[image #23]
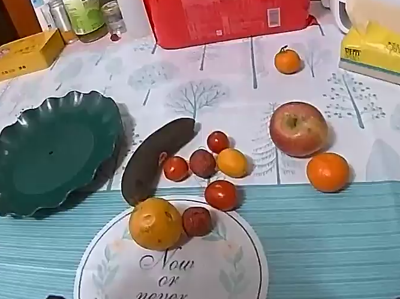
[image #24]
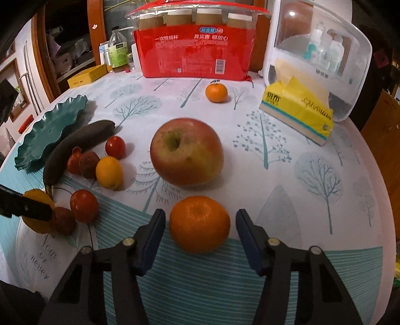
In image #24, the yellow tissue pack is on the right.
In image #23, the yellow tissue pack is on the left.
